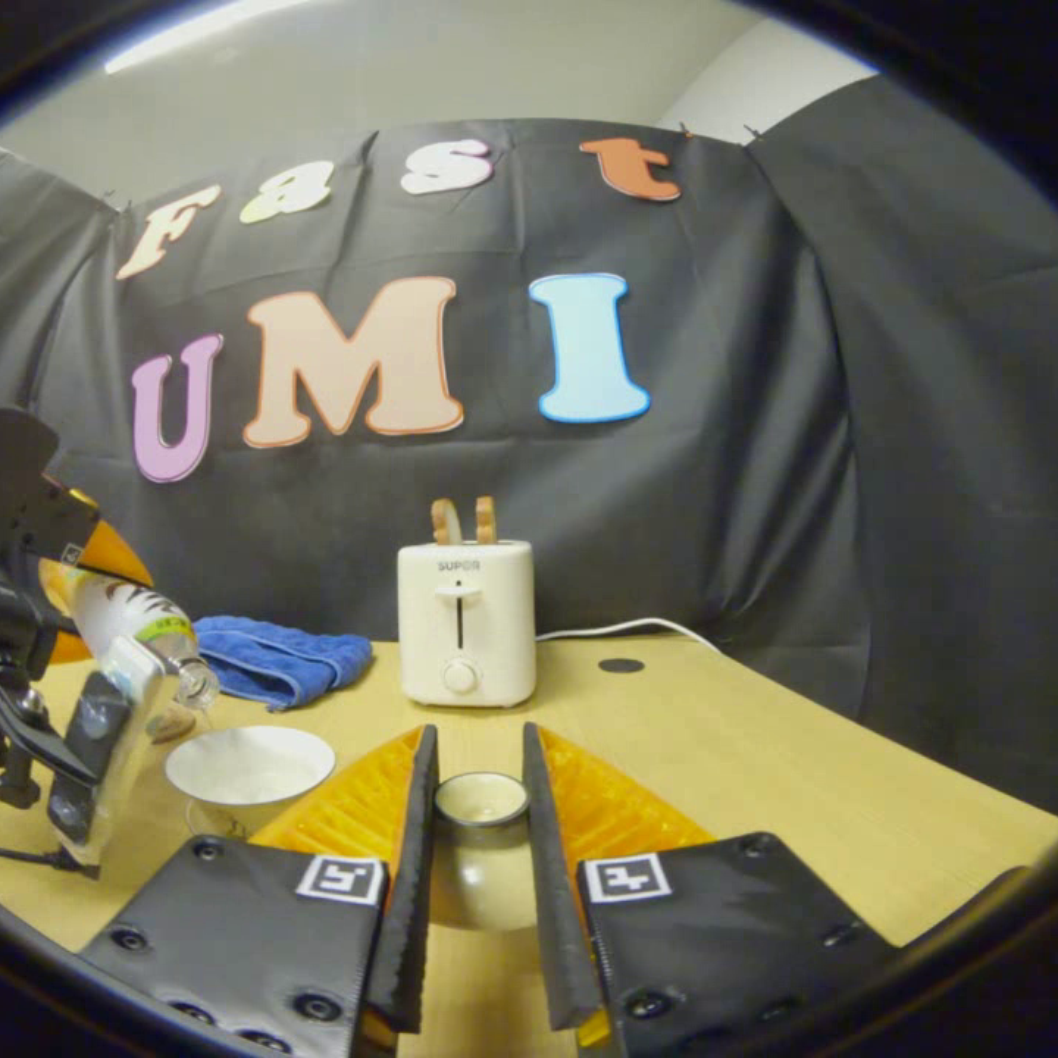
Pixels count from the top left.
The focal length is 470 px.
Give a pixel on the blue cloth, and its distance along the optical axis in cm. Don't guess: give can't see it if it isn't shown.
column 275, row 659, 47.4 centimeters

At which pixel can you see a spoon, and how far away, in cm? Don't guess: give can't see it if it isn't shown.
can't see it

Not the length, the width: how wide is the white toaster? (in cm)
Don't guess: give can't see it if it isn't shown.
Approximately 13.6 centimeters

